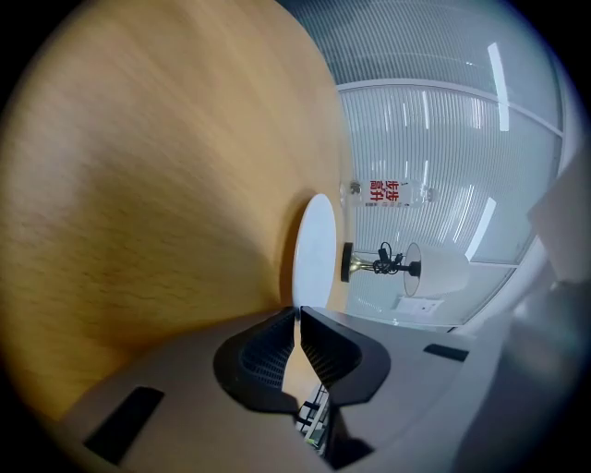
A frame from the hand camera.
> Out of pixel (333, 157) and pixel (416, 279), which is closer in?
Pixel (333, 157)
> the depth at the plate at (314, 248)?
6.0 in
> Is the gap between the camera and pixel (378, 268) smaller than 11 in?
Nope
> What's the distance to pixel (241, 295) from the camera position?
2.8 in
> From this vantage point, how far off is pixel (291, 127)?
4.1 in
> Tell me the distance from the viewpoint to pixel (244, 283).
2.9 in
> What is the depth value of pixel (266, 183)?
3.3 in
